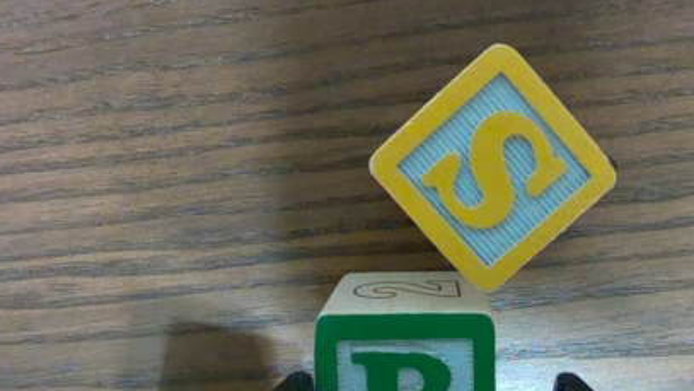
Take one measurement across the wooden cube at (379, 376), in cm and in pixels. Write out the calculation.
True size ≈ 2.9 cm
Edges: (316, 378), (495, 374)
Size in pixels = √((495 - 316)² + (378 - 374)²) = 179 px
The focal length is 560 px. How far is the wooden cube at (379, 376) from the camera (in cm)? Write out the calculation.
Distance = focal length × true size / size in pixels = 560 × 2.9 / 179 = 9.1 cm
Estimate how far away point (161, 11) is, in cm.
11.4
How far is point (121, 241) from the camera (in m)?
0.12
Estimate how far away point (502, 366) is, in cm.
12.3
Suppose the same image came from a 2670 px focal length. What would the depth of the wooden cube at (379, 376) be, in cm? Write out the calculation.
Distance = focal length × true size / size in pixels = 2670 × 2.9 / 179 = 43.3 cm
